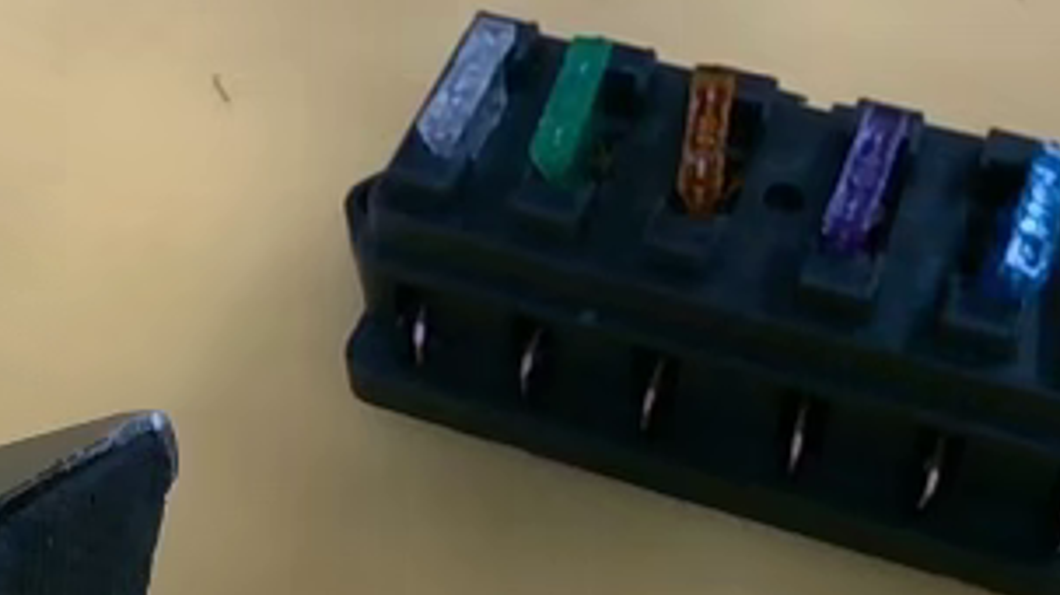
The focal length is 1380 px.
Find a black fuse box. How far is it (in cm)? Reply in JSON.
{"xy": [869, 404], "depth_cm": 14.3}
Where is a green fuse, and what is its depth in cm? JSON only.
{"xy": [564, 127], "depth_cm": 15.4}
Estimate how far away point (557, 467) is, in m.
0.17
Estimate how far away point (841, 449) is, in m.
0.15
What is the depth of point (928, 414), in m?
0.14
